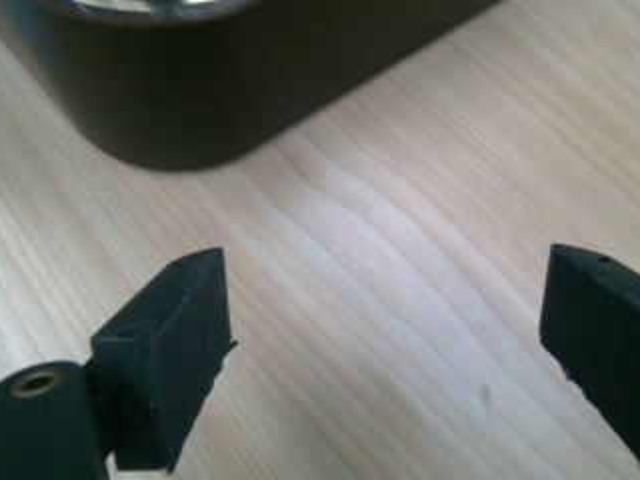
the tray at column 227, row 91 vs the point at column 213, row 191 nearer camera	tray at column 227, row 91
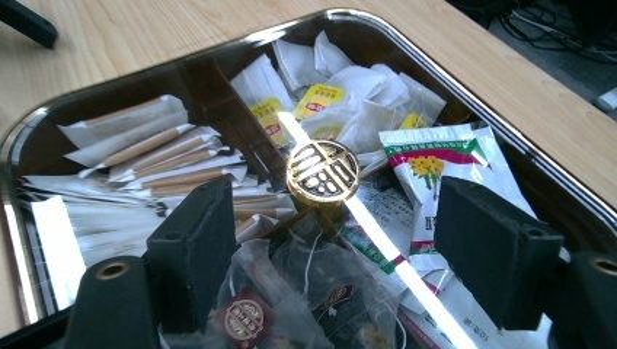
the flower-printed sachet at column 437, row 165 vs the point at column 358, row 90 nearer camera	flower-printed sachet at column 437, row 165
